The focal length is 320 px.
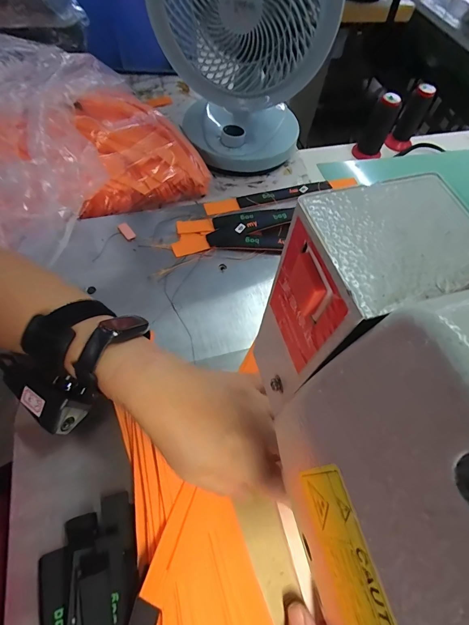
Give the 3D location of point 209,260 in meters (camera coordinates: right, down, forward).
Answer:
(-0.029, -0.061, 0.386)

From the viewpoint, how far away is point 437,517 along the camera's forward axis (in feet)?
0.217

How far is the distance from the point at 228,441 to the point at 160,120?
0.457 meters

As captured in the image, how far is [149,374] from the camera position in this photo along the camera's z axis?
0.765 ft

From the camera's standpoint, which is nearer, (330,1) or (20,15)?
(330,1)

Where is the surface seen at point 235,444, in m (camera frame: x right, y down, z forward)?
(0.001, 0.095, 0.235)

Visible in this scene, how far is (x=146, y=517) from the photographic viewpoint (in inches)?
9.90

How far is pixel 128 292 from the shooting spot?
35.5cm

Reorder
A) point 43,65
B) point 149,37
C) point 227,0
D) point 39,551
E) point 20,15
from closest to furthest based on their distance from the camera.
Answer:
point 39,551 < point 43,65 < point 227,0 < point 20,15 < point 149,37

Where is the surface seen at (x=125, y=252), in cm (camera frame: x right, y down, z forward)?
(-12.9, -7.0, 38.3)

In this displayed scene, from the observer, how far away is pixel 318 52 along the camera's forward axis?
0.384 m

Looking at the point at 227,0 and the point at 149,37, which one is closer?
the point at 227,0

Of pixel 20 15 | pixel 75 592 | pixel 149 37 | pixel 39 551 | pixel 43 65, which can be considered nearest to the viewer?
pixel 75 592

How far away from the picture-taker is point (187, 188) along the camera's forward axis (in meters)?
0.472

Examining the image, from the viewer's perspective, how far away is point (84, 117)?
40.3 centimetres

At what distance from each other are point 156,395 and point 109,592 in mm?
140

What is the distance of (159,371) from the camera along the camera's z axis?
234 mm

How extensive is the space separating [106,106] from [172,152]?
0.101m

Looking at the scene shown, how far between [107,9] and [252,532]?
722 millimetres

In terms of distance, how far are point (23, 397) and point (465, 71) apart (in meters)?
1.820

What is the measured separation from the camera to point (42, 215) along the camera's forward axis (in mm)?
326

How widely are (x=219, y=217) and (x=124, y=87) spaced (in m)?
0.266

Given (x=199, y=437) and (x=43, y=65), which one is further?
(x=43, y=65)
